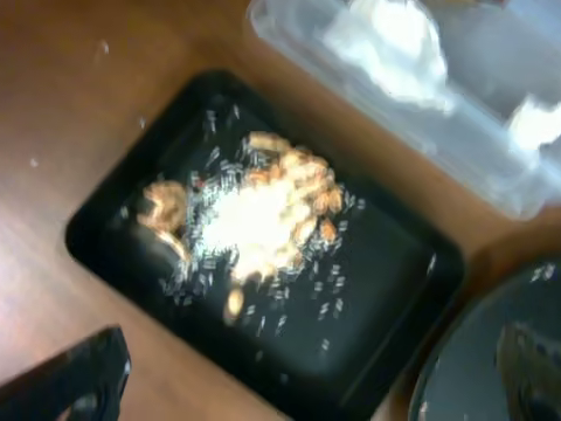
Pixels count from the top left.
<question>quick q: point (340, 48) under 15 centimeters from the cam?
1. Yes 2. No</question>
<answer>2</answer>
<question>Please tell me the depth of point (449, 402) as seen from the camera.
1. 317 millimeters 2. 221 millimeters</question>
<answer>1</answer>
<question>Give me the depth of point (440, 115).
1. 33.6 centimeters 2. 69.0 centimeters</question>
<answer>1</answer>
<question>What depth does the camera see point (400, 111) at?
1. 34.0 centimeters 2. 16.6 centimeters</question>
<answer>1</answer>
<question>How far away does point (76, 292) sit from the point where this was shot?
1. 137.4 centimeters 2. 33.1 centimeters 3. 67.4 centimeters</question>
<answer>2</answer>
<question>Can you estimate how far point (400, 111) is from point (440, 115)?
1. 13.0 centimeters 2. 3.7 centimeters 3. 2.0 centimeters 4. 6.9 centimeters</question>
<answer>2</answer>
